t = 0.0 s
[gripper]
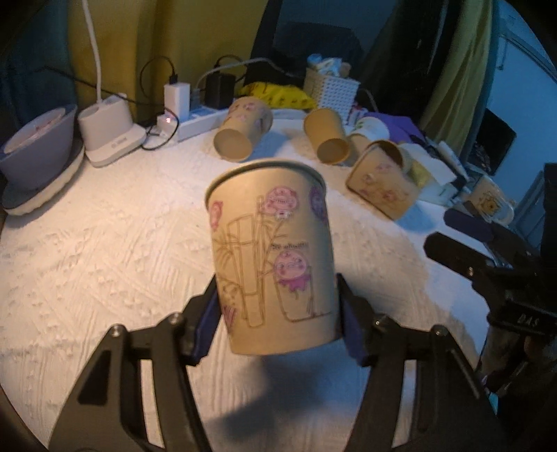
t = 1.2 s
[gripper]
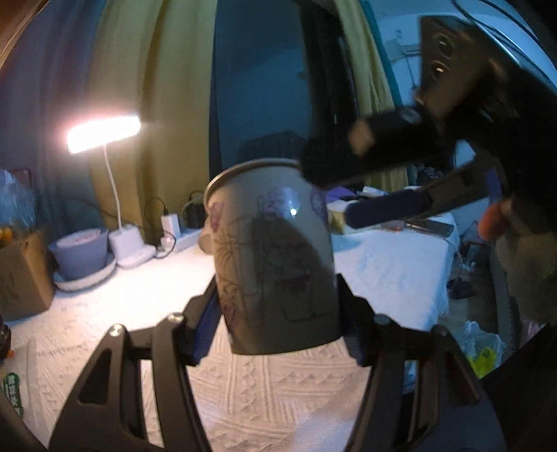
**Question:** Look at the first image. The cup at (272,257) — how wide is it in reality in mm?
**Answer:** 55 mm.

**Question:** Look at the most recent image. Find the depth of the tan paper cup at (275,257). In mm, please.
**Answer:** 79 mm.

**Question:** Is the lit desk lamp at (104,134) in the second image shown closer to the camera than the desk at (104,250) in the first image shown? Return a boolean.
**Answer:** False

